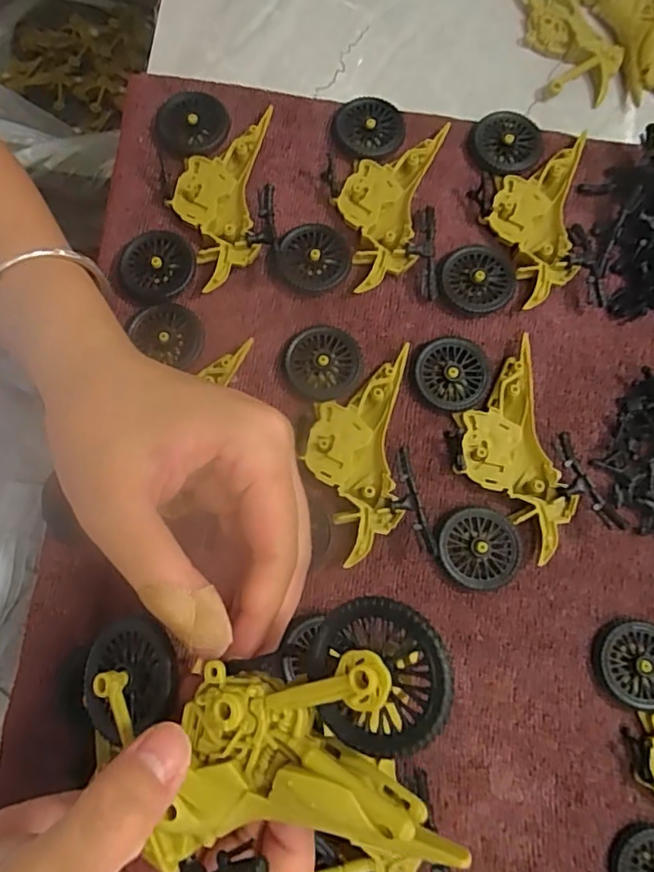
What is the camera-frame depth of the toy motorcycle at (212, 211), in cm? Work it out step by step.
Edge pixels: (272, 106), (203, 293)
Actual size across the line of sight ≈ 10.2 cm
Size in the image = sqrt((272 - 203)^2 + (293 - 106)^2) = 199 px
Focal length ≈ 580 px
Distance = focal length * actual size / size in the image = 580 * 10.2 / 199 = 29.7 cm
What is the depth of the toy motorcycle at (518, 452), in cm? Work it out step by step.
Edge pixels: (523, 333), (543, 566)
Actual size across the line of sight ≈ 11.1 cm
Size in the image = sqrt((543 - 523)^2 + (566 - 333)^2) = 234 px
Distance = focal length * actual size / size in the image = 580 * 11.1 / 234 = 27.5 cm
